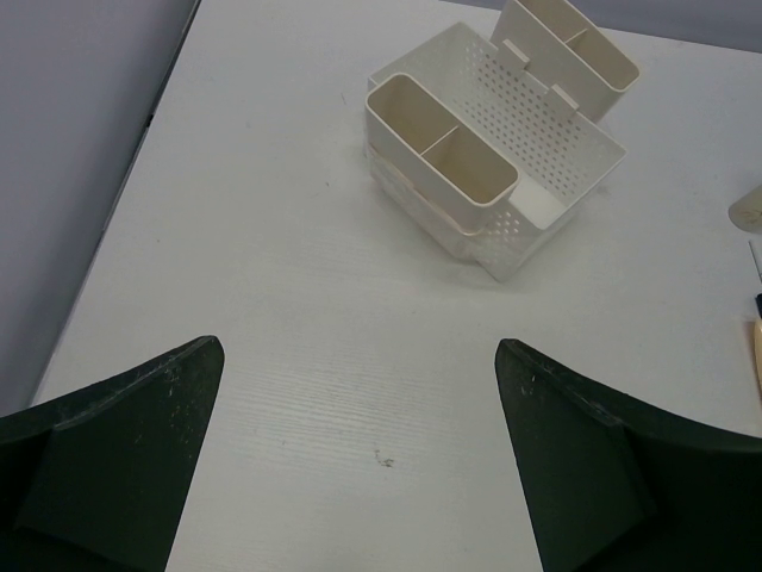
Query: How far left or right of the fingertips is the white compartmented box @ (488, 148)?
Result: Right: 8.3cm.
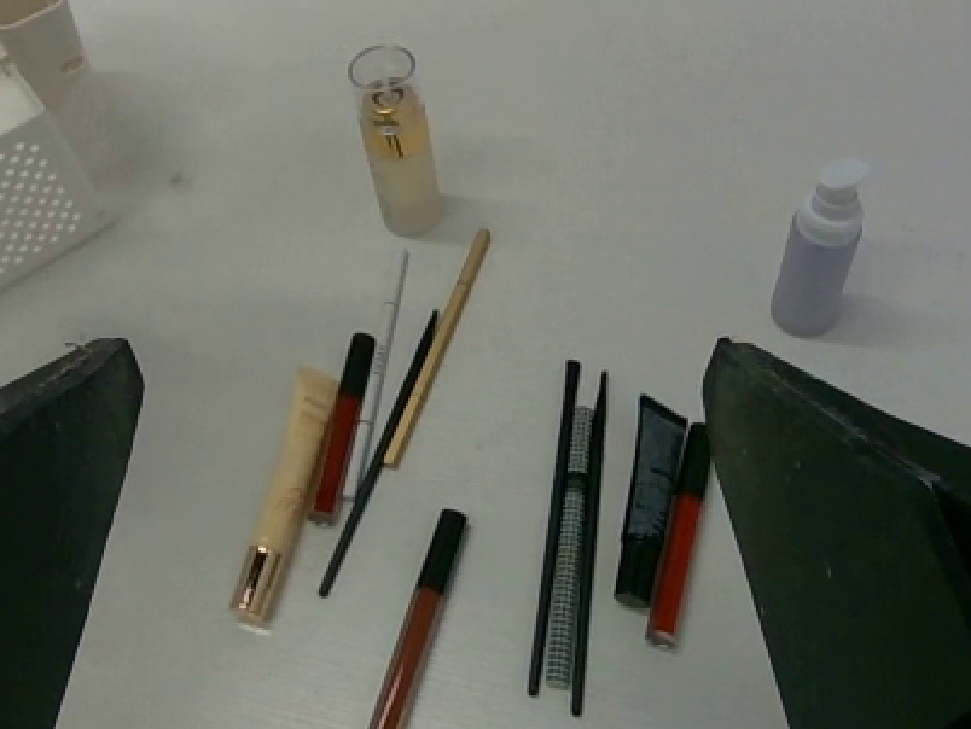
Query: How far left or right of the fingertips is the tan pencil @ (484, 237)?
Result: Right: 3.8cm.
